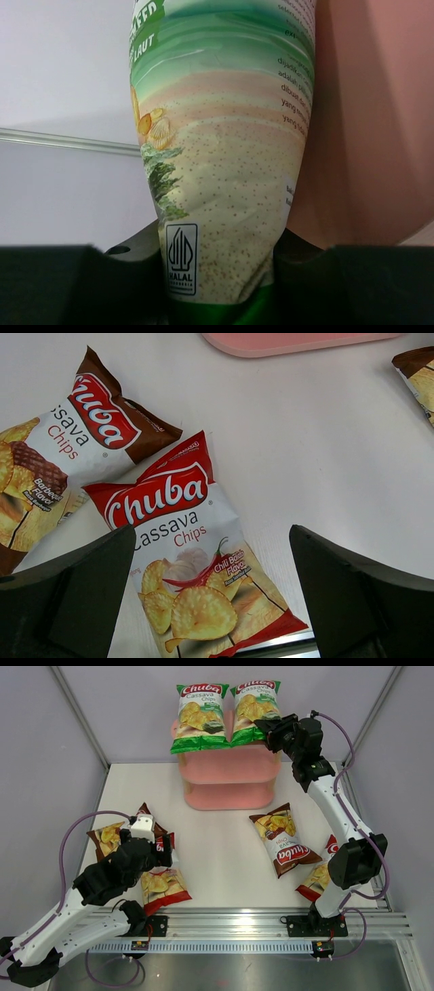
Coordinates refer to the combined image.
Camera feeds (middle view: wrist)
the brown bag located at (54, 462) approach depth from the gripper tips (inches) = 5.4
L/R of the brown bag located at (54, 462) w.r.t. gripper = left
